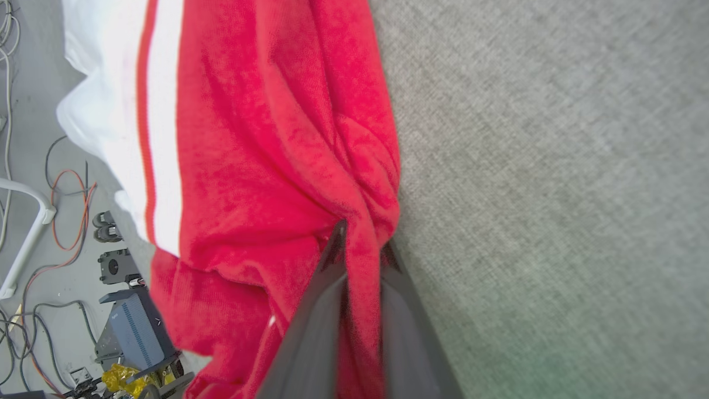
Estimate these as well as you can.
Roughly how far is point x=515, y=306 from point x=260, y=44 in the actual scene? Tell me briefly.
approx 10.7 centimetres

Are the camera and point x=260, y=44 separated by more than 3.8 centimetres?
Yes.

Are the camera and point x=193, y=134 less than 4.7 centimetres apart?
No.

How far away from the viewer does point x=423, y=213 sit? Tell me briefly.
Depth: 9.1 centimetres.

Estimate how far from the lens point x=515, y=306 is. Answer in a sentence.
It's roughly 8.4 centimetres from the lens.

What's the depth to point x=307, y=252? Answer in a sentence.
Point x=307, y=252 sits about 9.2 centimetres away.

